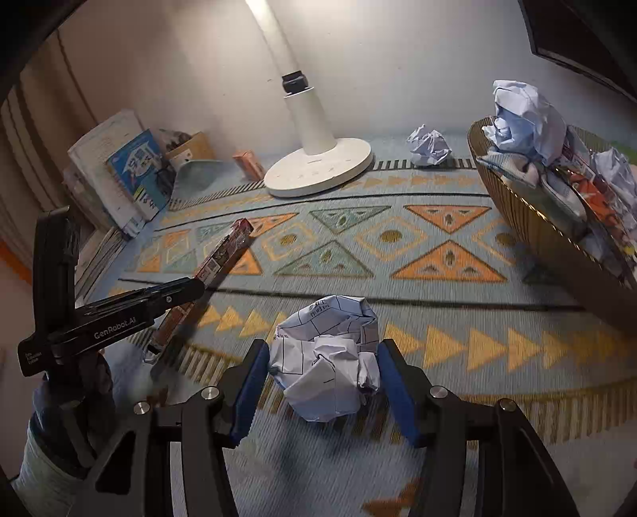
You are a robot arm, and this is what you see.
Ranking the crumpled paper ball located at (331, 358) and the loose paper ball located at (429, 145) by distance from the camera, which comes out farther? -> The loose paper ball
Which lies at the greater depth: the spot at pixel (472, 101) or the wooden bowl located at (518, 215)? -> The spot at pixel (472, 101)
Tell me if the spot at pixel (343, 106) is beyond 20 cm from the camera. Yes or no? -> Yes
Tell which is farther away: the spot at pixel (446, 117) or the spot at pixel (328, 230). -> The spot at pixel (446, 117)
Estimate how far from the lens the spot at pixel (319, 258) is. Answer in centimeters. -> About 20.8 cm
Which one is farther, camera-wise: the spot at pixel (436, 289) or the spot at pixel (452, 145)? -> The spot at pixel (452, 145)
